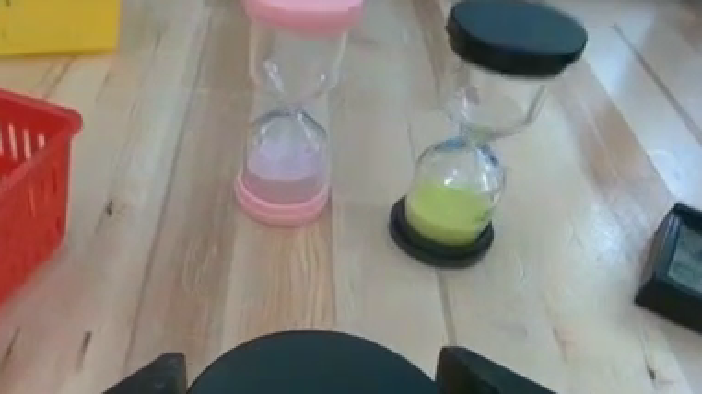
Which half of the photo, left or right, would you crop off to get rid of the yellow-sand timer?
[1] left [2] right
Answer: [2] right
If a grasp were aimed at the exact centre of this view, on which side of the gripper would the yellow-sand timer be, left or right?
[1] right [2] left
Answer: [1] right
